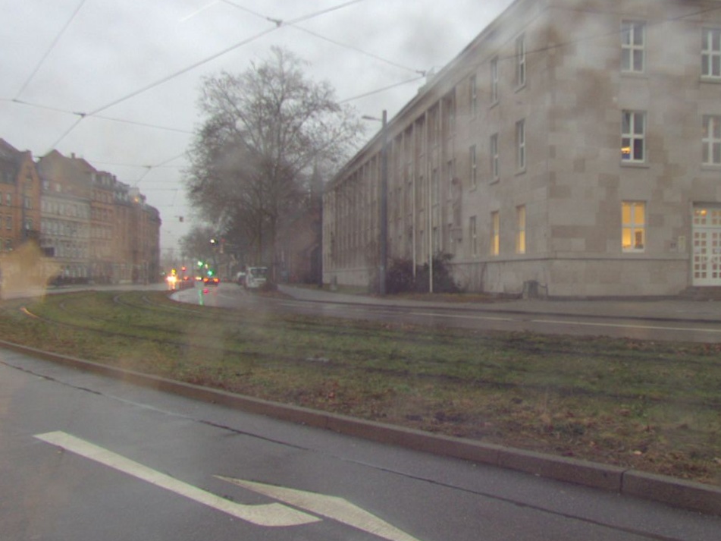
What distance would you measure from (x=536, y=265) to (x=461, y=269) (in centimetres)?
1004

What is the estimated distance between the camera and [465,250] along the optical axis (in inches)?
1535

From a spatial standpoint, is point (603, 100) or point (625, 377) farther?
point (603, 100)

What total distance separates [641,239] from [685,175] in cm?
399

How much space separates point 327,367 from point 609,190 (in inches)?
831

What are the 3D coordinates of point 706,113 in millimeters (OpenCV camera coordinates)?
(14118, -6184, 29737)

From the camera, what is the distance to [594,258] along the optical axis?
2875 cm

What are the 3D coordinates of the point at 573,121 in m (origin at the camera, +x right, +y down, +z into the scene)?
(8.35, -5.66, 28.84)

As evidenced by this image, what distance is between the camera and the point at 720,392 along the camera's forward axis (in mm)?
8147

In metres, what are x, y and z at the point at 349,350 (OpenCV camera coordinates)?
(-0.17, 1.38, 13.38)

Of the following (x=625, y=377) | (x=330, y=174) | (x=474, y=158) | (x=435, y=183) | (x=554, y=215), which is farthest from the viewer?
(x=330, y=174)

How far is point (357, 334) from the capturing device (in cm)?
1725

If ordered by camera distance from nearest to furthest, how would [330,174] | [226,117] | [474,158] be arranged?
1. [474,158]
2. [330,174]
3. [226,117]

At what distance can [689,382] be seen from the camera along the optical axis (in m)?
9.06

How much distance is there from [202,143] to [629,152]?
126ft

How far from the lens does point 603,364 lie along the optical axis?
11137 mm

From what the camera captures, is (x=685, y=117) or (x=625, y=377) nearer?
(x=625, y=377)

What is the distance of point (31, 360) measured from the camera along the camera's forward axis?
43.3 feet

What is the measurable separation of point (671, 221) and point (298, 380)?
24088 millimetres

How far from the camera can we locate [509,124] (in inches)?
1290

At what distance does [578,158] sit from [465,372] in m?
20.5

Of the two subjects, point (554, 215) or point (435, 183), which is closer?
point (554, 215)

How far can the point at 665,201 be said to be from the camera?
96.5 feet
